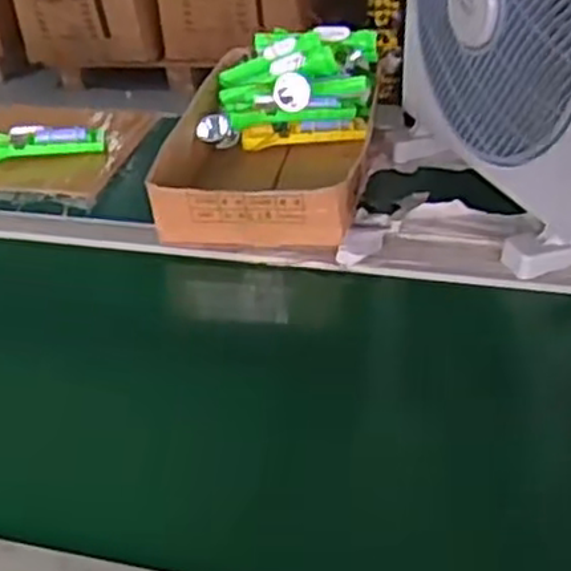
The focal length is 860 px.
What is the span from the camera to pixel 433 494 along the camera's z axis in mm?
1210

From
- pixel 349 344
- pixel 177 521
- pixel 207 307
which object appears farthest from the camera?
pixel 177 521

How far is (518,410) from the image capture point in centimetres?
110.0

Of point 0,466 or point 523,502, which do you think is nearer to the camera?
point 523,502

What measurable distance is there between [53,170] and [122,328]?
0.450m

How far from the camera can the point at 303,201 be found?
90.0 cm

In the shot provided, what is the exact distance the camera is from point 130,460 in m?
1.526

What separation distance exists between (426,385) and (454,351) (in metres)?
0.074

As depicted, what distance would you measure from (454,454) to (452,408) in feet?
0.211

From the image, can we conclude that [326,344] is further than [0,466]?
No

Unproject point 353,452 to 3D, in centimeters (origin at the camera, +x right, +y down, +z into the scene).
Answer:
(10.7, 26.0, 133.1)

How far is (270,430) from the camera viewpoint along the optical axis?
1.460 metres

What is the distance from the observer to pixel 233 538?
4.753 feet

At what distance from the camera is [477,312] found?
116.6 cm

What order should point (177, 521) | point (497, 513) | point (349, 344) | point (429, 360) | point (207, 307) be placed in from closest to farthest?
point (207, 307) < point (497, 513) < point (429, 360) < point (349, 344) < point (177, 521)

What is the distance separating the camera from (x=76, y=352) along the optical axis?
5.070 ft

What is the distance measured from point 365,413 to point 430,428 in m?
0.127

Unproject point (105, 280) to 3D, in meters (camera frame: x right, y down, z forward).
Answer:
(-0.319, -0.008, 1.515)

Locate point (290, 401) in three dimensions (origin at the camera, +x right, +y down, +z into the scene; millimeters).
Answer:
(8, 197, 1441)

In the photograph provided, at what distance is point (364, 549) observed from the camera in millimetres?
1289

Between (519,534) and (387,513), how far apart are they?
0.783 ft

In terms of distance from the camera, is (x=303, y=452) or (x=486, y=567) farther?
(x=303, y=452)

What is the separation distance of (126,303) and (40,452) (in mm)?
330
